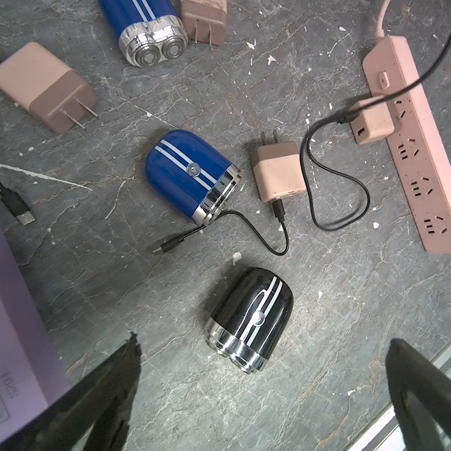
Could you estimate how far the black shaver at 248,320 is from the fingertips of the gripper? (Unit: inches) My estimate: 3.8 in.
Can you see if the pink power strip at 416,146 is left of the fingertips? nope
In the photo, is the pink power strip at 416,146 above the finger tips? Yep.
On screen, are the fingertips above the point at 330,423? Yep.
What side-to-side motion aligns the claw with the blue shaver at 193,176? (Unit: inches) 2.1 in left, more or less.
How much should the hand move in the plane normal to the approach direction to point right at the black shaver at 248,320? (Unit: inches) It's 0.4 in left and 2.5 in down in the gripper's frame.
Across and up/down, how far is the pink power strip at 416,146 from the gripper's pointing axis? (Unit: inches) Shift 6.5 in right and 1.1 in up.
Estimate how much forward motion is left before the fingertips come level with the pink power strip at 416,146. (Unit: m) That'd be 0.212 m.
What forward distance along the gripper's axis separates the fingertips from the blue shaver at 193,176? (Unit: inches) 4.8 in forward.
